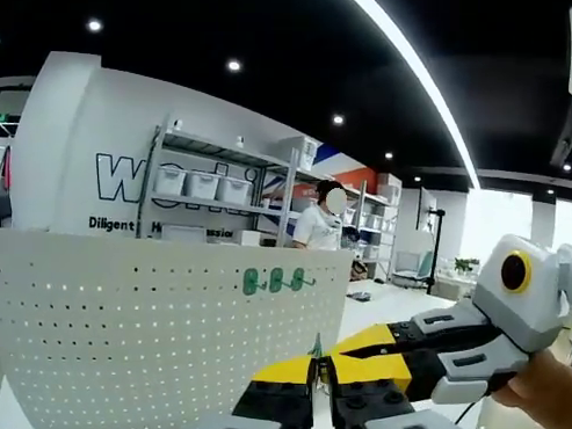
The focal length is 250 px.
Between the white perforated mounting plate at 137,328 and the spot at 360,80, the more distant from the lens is the spot at 360,80.
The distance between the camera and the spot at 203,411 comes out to 0.3 meters.
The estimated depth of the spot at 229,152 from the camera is 2.5 meters.
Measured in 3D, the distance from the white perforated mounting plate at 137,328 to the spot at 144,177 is 2.5 meters.
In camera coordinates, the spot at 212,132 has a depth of 2.8 meters.
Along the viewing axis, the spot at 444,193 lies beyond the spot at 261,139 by 2.0 meters.
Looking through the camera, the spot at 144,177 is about 2.3 meters away.
